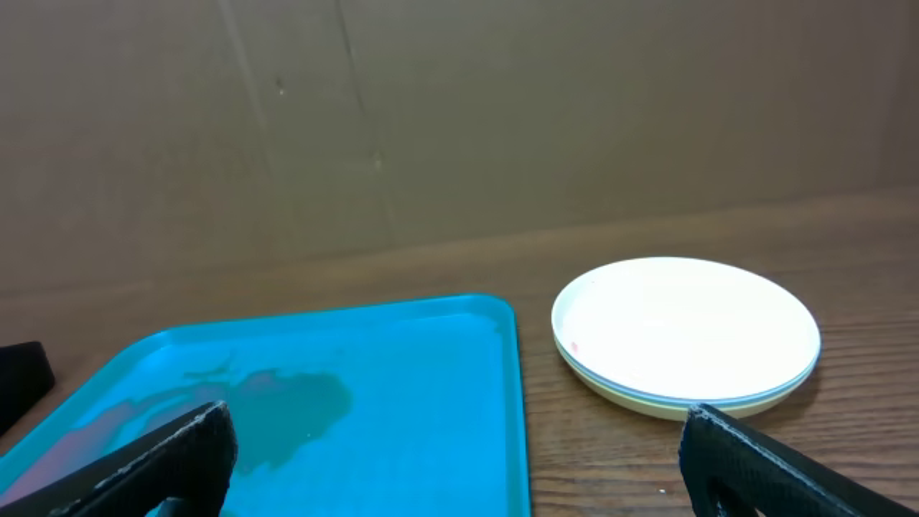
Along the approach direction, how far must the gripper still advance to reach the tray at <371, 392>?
230 millimetres
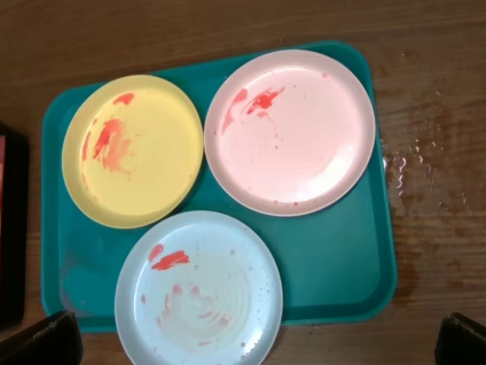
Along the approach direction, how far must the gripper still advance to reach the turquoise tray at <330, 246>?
267 millimetres
